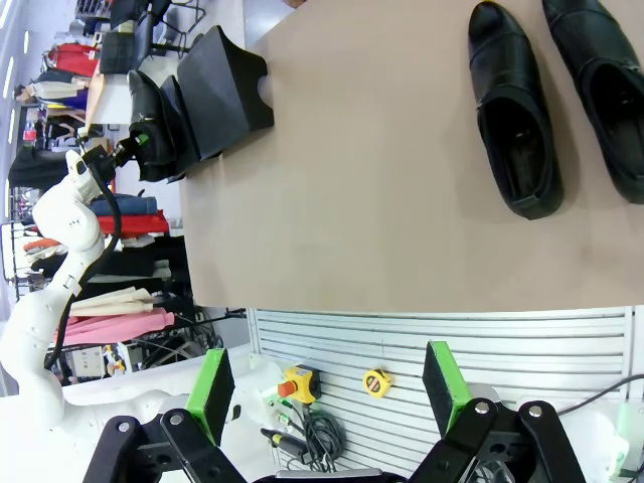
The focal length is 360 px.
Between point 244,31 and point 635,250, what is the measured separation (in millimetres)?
2699

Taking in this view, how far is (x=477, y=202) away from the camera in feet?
1.41

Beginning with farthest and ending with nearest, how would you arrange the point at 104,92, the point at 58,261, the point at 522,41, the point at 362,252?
the point at 104,92
the point at 58,261
the point at 362,252
the point at 522,41

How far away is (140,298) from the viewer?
5.719 ft

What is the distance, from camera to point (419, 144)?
483 mm

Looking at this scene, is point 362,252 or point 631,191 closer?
point 631,191

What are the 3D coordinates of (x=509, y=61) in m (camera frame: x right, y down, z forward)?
(0.197, -0.194, 0.313)

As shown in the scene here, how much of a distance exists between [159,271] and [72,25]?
5.05 m

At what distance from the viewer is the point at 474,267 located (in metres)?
0.44

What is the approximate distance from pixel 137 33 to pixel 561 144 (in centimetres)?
346.1

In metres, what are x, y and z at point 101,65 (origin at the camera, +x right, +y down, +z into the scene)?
(-1.919, -1.582, 2.499)

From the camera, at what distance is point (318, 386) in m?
0.89

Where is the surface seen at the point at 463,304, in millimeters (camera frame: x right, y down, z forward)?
(189, 76, 459)

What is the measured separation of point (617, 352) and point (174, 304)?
2239mm

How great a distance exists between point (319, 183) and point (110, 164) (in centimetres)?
50.4

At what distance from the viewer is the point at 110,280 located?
1.66m

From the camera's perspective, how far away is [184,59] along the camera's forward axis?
0.73m

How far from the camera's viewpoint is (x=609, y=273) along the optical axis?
1.037 feet

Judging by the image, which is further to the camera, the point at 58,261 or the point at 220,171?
the point at 58,261

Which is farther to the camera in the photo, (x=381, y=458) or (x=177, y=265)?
(x=177, y=265)

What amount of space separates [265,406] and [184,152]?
2.291 ft

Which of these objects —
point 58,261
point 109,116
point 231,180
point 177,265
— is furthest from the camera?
point 109,116

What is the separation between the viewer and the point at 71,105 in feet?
11.51
